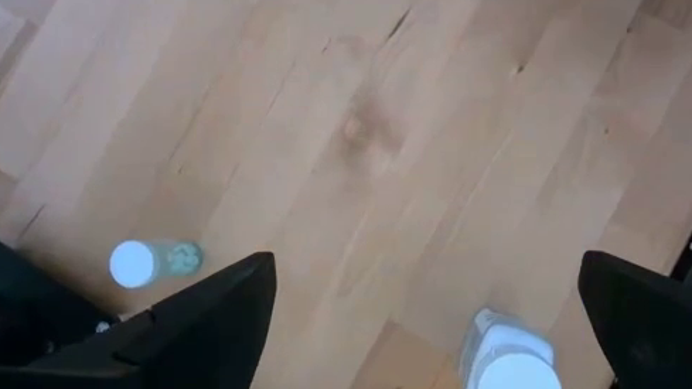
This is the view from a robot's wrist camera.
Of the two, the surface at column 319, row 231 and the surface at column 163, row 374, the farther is the surface at column 319, row 231.
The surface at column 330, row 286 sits 31.0 cm from the camera.
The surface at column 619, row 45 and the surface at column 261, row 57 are 24.6 cm apart.
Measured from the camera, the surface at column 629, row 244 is 28.1 cm away.
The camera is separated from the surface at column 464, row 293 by 29.5 cm.
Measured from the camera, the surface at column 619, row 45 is 29.1 cm away.
